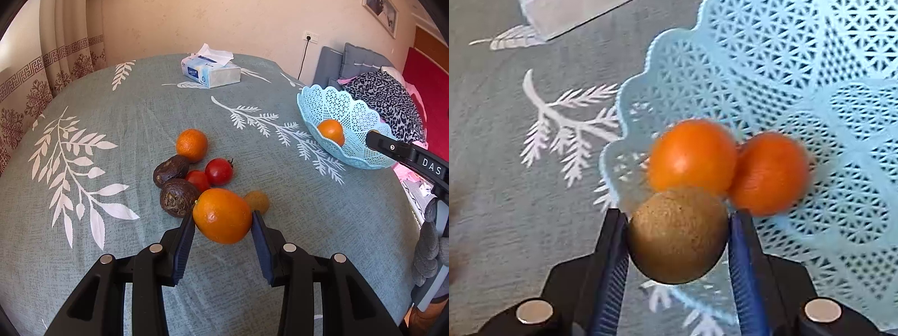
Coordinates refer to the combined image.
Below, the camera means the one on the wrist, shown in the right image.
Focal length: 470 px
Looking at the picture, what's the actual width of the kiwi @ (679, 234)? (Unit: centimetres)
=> Roughly 2.5 cm.
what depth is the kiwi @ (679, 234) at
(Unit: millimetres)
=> Roughly 110 mm.
